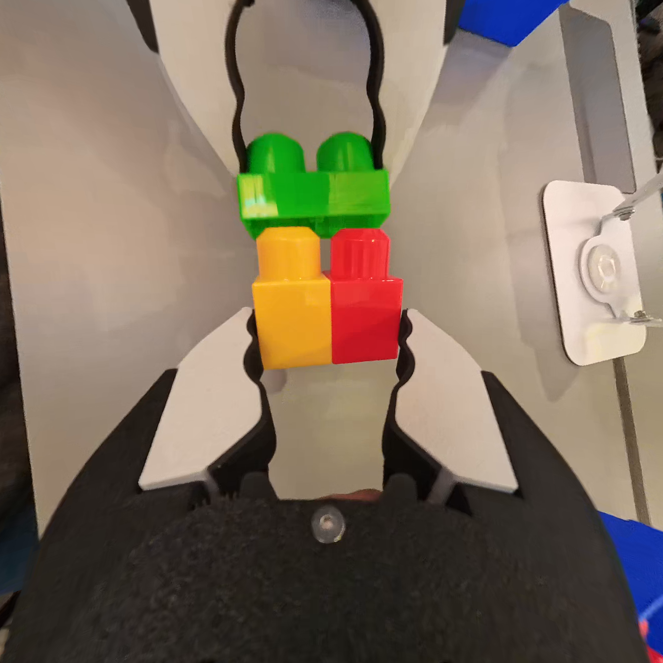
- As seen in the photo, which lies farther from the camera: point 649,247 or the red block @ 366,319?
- Point 649,247.
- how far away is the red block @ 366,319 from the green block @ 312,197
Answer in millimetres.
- 56 mm.
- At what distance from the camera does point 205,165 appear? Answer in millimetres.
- 208 mm.
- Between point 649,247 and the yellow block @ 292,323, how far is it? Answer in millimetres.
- 572 mm.
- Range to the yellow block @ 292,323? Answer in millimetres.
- 116 mm.
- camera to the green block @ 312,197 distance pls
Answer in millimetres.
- 115 mm.
